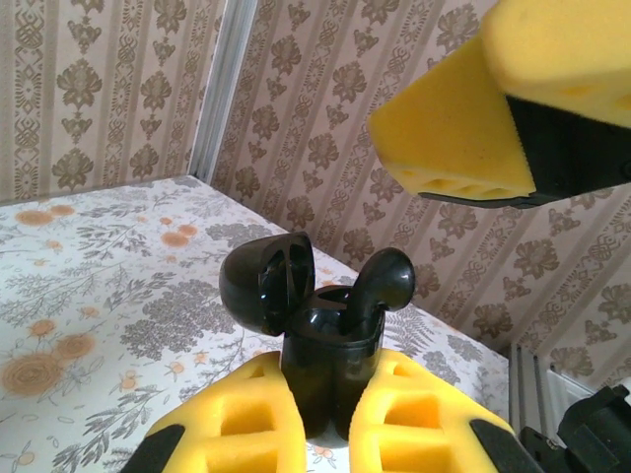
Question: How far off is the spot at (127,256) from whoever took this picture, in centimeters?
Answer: 51.3 centimetres

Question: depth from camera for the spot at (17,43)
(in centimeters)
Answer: 47.4 centimetres

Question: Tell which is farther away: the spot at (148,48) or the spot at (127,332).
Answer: The spot at (148,48)

